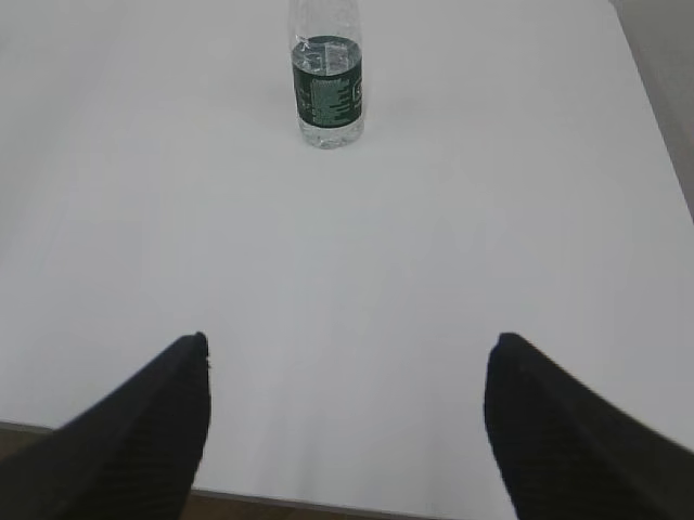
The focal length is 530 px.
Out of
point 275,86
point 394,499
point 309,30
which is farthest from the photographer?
point 275,86

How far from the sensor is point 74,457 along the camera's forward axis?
0.077m

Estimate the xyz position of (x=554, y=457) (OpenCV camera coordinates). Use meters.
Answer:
(0.035, 0.037, 0.091)

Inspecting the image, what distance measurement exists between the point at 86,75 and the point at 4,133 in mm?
100

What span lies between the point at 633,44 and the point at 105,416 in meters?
0.723

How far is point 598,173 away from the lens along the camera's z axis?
1.552ft

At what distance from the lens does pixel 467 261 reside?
0.416 metres

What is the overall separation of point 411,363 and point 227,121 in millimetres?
290

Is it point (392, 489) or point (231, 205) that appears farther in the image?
point (231, 205)

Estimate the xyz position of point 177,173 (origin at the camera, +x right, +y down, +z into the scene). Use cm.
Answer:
(-15.0, -5.8, 46.6)

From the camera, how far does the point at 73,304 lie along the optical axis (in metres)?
0.389

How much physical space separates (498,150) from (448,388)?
0.777 ft

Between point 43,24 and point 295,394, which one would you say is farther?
point 43,24

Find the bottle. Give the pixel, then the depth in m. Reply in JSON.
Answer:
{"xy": [324, 83], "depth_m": 0.424}

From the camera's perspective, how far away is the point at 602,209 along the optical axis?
0.449 m

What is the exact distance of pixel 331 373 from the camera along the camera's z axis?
36.1cm

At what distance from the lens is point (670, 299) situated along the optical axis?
39.8 cm

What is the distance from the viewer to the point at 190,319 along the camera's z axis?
1.256 ft
